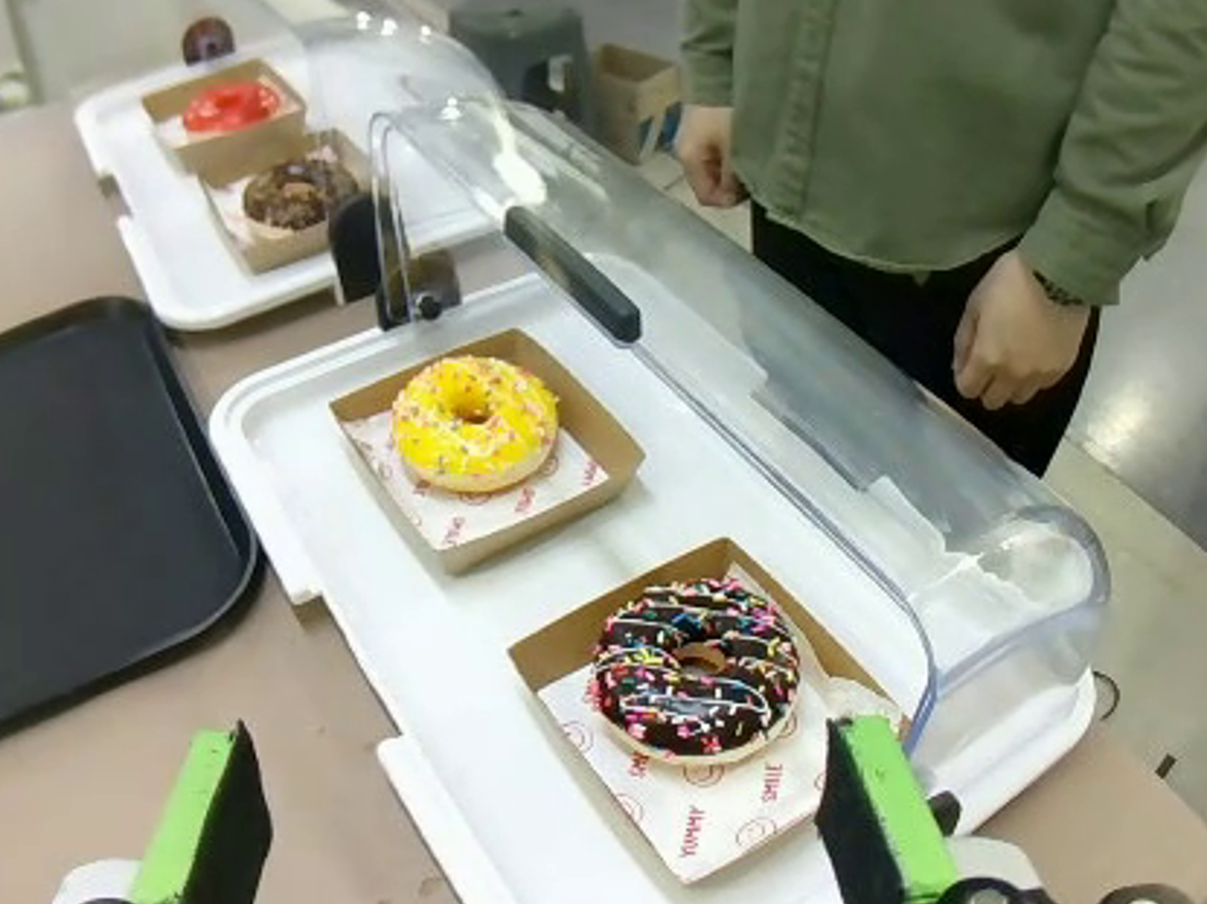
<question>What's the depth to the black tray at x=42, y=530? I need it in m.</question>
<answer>0.57 m</answer>
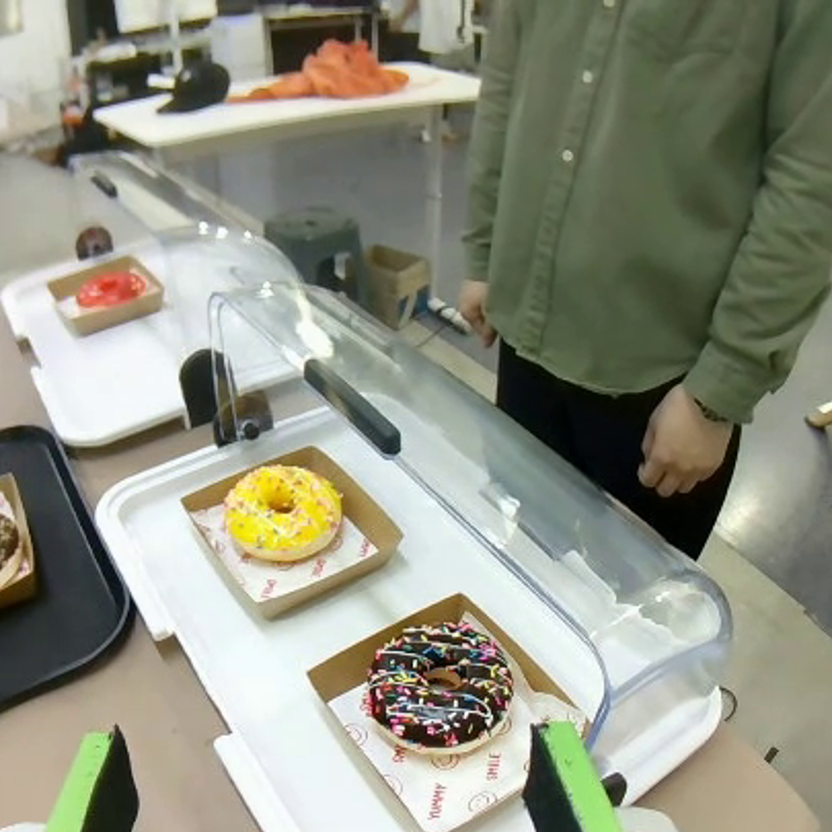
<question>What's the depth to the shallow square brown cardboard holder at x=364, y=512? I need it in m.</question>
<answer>0.60 m</answer>
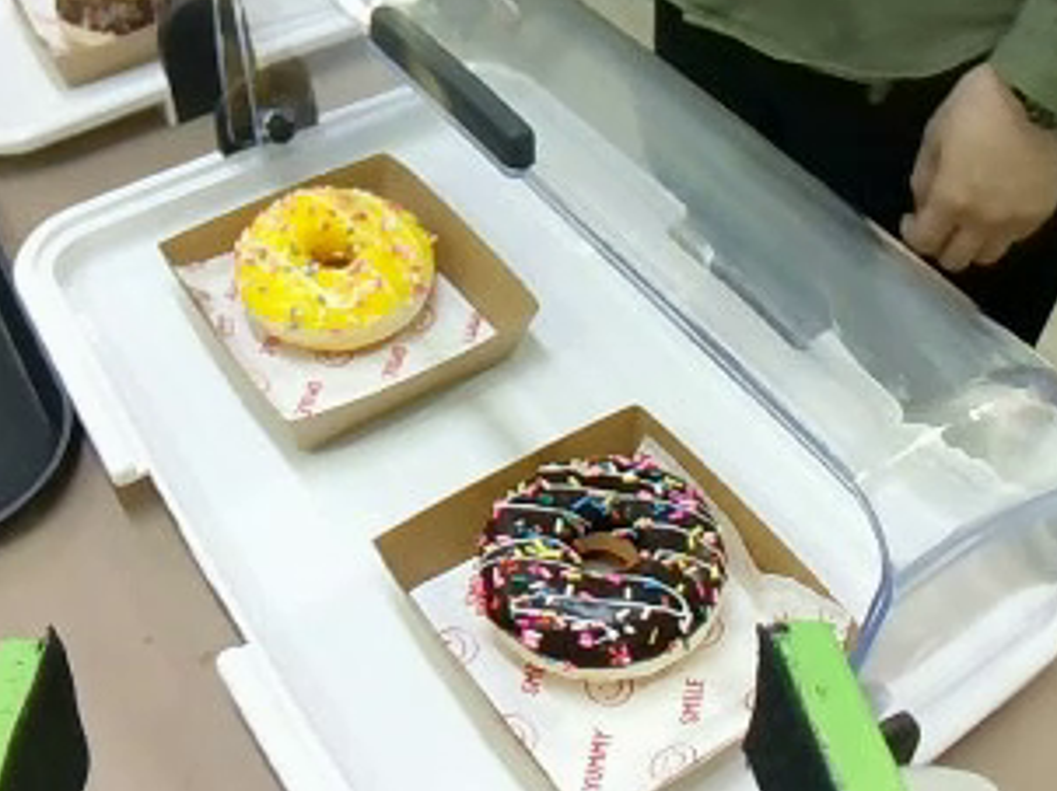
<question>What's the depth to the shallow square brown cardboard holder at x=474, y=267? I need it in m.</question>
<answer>0.59 m</answer>
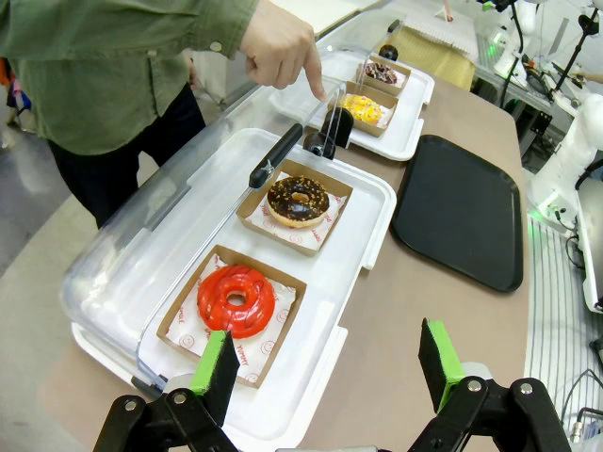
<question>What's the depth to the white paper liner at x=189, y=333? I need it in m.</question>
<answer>0.38 m</answer>
